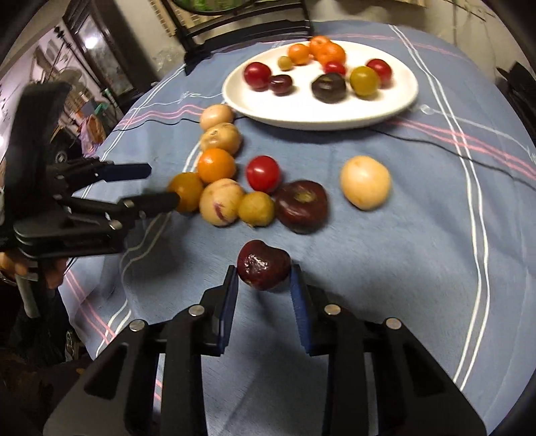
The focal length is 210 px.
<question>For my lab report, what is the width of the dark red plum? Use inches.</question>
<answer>around 1.2 inches</answer>
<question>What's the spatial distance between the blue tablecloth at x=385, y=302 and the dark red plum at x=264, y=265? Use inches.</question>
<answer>around 3.4 inches</answer>
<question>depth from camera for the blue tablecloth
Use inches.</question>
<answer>around 4.4 inches</answer>
